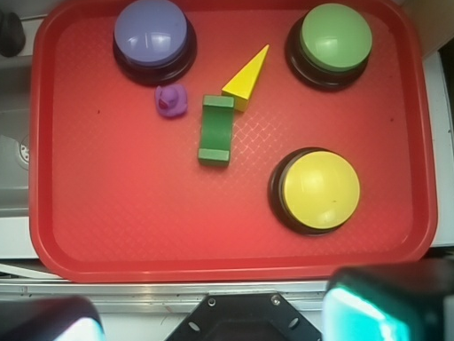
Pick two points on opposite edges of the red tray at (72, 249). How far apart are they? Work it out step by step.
Actual size ~ 41.6 cm
Opposite edges: (30, 137), (429, 137)
Apparent size = 429 - 30 = 399 px
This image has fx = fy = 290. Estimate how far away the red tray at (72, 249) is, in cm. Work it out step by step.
Distance = focal length * actual size / apparent size = 290 * 41.6 / 399 = 30.2 cm
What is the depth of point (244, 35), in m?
0.30
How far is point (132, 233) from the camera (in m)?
0.30
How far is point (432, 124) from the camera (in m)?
0.32
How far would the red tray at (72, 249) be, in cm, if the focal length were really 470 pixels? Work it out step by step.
Distance = focal length * actual size / apparent size = 470 * 41.6 / 399 = 49.0 cm
